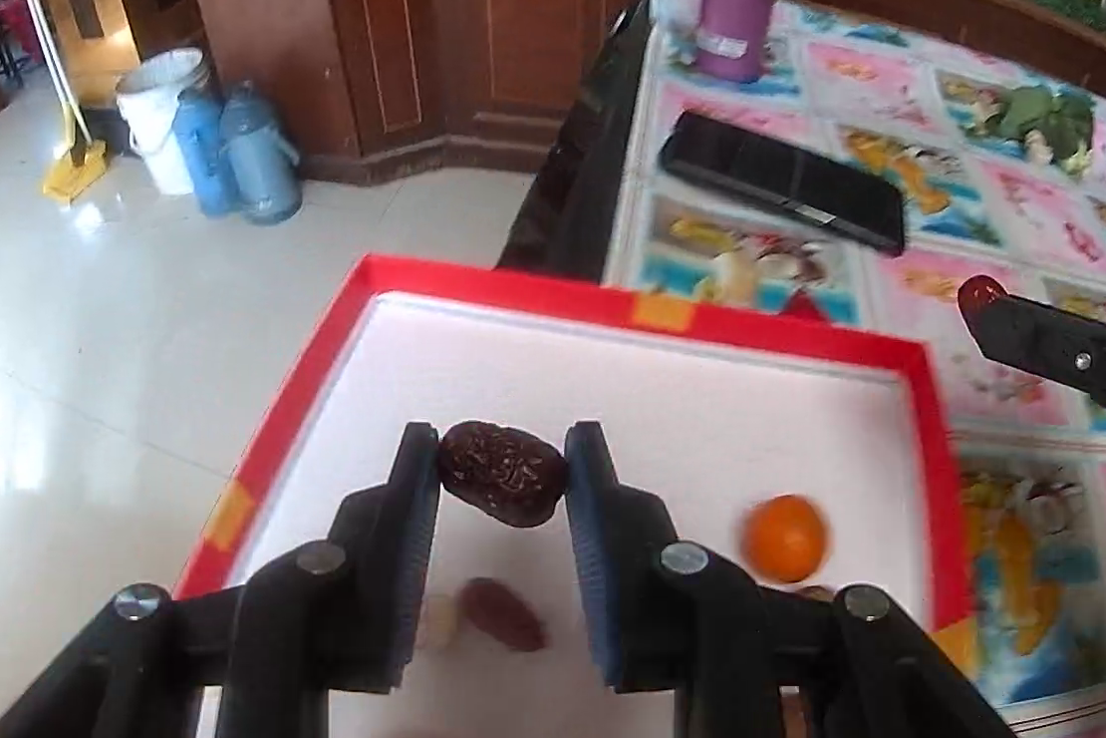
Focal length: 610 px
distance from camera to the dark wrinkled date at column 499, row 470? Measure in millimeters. Approximately 116mm.
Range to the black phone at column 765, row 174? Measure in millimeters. Approximately 357mm.
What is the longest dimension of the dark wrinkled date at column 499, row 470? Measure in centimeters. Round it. Approximately 3cm.
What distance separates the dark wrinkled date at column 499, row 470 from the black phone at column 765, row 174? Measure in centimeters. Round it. Approximately 31cm.
